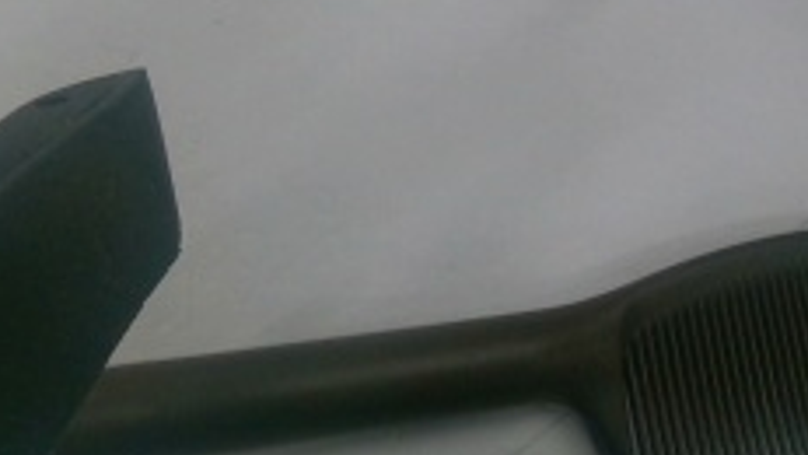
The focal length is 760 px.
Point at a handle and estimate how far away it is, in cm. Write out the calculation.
Pixel: (169, 411)
Endpoints: (315, 345), (328, 431)
Size in the image = √((328 − 315)² + (431 − 345)²) = 87 px
Actual size ≈ 1.7 cm
Distance = focal length × actual size ÷ size in the image = 760 × 1.7 ÷ 87 = 14.9 cm
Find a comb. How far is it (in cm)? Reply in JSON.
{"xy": [795, 355], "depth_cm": 16.6}
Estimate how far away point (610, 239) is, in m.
0.175
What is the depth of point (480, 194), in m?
0.174
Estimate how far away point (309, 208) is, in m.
0.167
